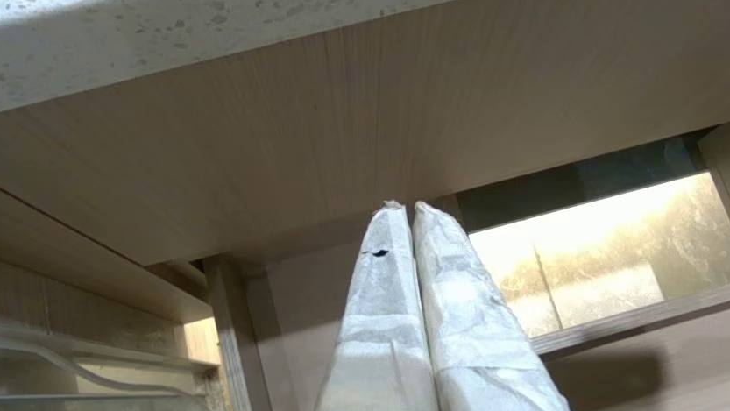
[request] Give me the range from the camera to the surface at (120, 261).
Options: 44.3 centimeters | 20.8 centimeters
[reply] 44.3 centimeters
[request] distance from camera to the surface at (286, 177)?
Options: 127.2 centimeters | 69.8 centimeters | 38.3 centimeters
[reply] 38.3 centimeters
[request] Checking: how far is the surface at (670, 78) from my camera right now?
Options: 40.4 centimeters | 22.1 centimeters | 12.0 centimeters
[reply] 40.4 centimeters
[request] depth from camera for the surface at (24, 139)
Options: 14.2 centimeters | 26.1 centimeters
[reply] 26.1 centimeters
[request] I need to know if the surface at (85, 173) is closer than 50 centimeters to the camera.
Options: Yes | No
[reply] Yes
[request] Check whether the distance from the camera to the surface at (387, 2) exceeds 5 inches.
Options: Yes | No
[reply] Yes
